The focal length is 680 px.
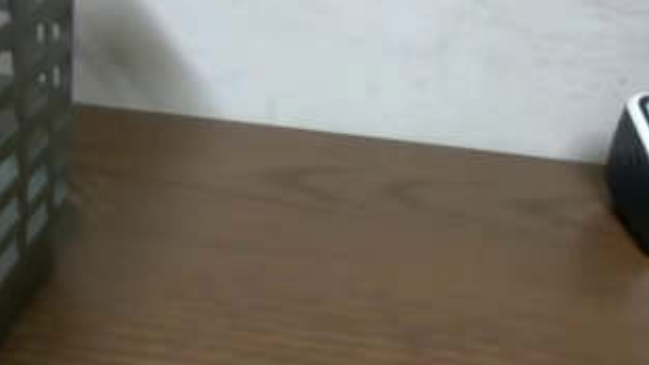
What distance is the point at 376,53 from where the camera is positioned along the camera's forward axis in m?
0.594

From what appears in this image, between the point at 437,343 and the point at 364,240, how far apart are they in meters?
0.110

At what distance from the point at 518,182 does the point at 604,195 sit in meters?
0.075

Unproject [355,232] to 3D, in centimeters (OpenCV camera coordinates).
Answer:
(2.2, 3.6, 47.3)

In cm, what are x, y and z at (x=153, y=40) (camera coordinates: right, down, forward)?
(-14.5, -11.9, 60.1)

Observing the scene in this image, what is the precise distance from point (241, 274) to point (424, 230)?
142 millimetres

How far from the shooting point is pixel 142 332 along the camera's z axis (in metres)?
0.363

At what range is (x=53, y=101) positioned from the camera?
0.349 m

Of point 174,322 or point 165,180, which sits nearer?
point 174,322

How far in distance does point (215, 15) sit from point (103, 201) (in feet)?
0.645

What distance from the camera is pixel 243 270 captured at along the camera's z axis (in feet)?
1.387

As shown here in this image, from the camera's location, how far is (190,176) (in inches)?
20.65

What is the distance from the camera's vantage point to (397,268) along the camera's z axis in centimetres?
43.9

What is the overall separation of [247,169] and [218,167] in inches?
0.89

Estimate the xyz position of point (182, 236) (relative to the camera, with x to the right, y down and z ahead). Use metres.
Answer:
(-0.092, 0.036, 0.449)

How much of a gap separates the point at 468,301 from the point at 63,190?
9.62 inches

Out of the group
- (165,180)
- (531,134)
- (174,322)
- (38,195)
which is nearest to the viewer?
(38,195)

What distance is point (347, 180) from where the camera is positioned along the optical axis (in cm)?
54.5

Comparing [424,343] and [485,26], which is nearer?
[424,343]

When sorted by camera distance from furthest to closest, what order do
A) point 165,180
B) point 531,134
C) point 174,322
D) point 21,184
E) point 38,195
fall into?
point 531,134 > point 165,180 > point 174,322 > point 38,195 > point 21,184

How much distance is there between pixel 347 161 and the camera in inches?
22.56

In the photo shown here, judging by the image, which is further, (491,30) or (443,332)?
(491,30)

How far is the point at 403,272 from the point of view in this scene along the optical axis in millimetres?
435
